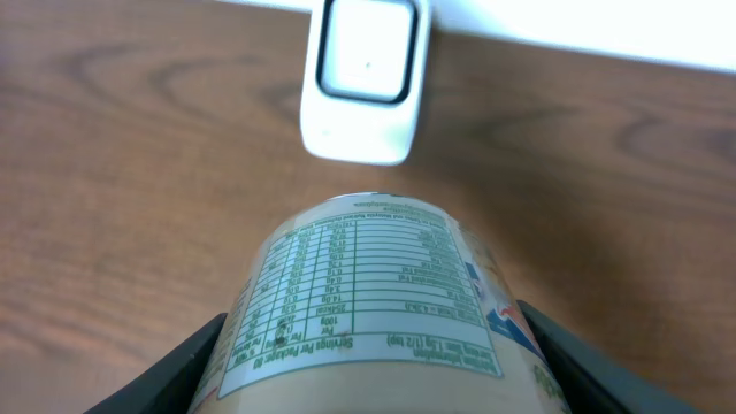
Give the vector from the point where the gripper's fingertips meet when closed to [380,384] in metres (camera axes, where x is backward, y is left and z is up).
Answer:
(0.042, -0.002, 0.009)

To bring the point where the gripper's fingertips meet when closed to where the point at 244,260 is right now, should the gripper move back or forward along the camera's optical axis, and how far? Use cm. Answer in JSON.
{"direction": "forward", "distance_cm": 21.7}

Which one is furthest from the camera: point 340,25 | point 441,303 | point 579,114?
point 579,114

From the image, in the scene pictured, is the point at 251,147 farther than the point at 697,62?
No

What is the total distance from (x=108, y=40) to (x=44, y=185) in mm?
151

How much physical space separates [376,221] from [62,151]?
14.63 inches

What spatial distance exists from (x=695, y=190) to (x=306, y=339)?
418 millimetres

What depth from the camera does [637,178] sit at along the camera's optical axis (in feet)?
1.110

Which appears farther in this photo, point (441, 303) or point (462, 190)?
point (462, 190)

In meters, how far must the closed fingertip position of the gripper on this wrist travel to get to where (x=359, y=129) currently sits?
0.206

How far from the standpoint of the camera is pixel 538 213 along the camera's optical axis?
32.8cm

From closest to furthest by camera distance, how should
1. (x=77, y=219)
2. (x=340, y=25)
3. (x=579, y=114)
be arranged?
(x=340, y=25), (x=77, y=219), (x=579, y=114)

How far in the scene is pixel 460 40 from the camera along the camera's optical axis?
370 mm

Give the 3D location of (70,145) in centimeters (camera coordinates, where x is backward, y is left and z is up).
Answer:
(-33.3, 26.5, 5.4)

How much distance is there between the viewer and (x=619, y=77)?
1.192 ft

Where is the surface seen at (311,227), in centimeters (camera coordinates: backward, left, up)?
(-8.9, 1.3, -0.5)

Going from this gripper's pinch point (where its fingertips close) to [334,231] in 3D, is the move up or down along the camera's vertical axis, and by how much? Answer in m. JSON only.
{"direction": "up", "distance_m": 0.029}

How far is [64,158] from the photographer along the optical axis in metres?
0.330

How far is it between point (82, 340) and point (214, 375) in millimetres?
312

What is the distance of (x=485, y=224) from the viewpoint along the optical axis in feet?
1.065

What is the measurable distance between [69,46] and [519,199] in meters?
0.449

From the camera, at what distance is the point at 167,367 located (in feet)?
0.218

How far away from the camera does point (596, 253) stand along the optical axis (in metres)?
0.321

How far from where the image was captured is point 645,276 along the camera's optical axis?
12.46 inches

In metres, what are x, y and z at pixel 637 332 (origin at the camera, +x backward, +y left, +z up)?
(-0.305, -0.226, -0.106)
